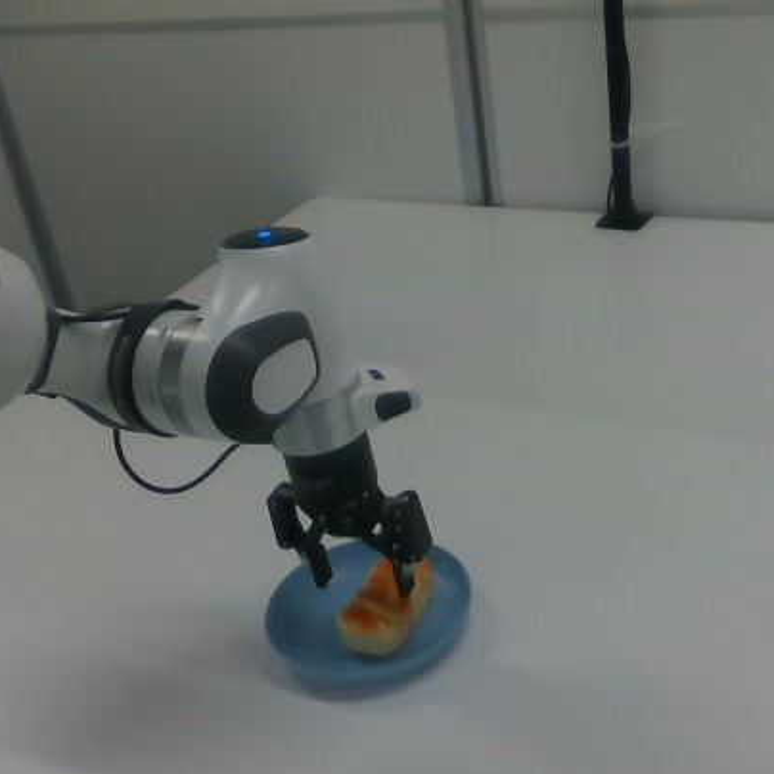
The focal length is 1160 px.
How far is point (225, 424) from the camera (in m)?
0.839
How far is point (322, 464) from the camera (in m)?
0.964
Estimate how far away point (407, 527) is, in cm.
99.7
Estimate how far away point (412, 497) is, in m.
1.003
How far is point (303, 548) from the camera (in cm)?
106.3
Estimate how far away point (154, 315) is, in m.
0.878
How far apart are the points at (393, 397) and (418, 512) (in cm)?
10.9
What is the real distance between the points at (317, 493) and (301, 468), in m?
0.026
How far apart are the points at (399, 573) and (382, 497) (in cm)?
7.4
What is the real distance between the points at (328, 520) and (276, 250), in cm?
26.2
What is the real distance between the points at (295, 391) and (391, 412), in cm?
12.2
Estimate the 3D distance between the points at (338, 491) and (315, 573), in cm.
13.1
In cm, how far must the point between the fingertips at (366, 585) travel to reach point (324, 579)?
4.3
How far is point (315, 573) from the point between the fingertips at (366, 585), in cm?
4.9
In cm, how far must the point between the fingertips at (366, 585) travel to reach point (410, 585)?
5.3
